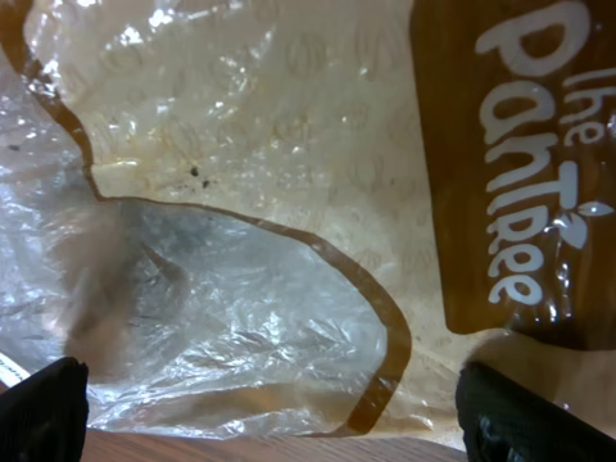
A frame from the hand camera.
Tell me the distance between the camera and the spot at pixel (393, 331). Measure in m.
Answer: 0.096 m
Let me know the depth of the spot at pixel (261, 329). Measure in m.
Answer: 0.104 m
So how far away from us is the spot at pixel (17, 272) in this picture? Measure in m.
Answer: 0.116 m
Distance of the spot at pixel (62, 381) from camera < 0.05 m?
Answer: no
How do the spot at pixel (17, 235) and the spot at pixel (612, 144) compare, which is closer to the camera?
Answer: the spot at pixel (612, 144)
Could you work out the distance between the spot at pixel (17, 272) and the spot at pixel (612, 144)? Measure in m.
Answer: 0.144 m
